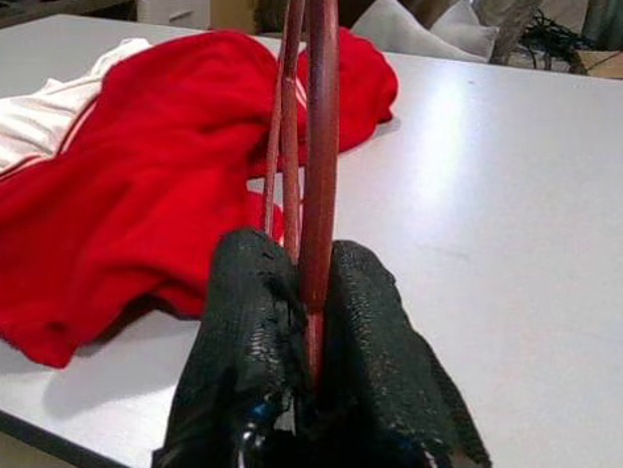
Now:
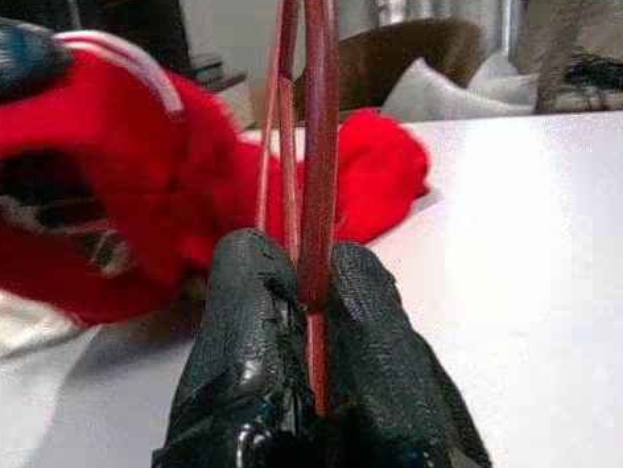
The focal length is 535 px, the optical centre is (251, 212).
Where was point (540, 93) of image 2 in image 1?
[496, 47]
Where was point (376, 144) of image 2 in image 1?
[351, 64]
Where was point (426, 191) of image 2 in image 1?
[390, 117]
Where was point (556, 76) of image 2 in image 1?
[514, 33]
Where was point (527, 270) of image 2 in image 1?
[472, 201]
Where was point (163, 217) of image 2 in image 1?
moved
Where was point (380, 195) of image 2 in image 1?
[348, 113]
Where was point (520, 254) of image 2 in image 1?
[468, 187]
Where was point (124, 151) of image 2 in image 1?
moved
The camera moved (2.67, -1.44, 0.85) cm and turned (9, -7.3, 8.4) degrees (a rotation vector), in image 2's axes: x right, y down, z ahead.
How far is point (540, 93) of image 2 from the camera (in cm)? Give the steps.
Match in image 1: (496, 47)
Lens distortion: small
With the camera's turn undone = (496, 47) rotated by (-9, 7.3, -8.4) degrees = (549, 88)
Parallax in x = 549 - 540 = 9 px, too small to triangulate
Estimated depth ≈ 126.2 cm
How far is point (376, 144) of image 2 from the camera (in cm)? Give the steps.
Match in image 1: (351, 64)
Lens distortion: small
With the camera's turn undone = (351, 64) rotated by (-9, 7.3, -8.4) degrees = (402, 130)
Parallax in x = 402 - 376 = 26 px
Pixels from centre = 402 - 251 = 151 px
Depth = (focal length · move right - pixels from centre · move ahead) / parallax = (535 · 2.67 - 151 · 0.85) / 26 = (1428.45 - 128.35) / 26 = 1300.1 / 26 = 50.0 cm
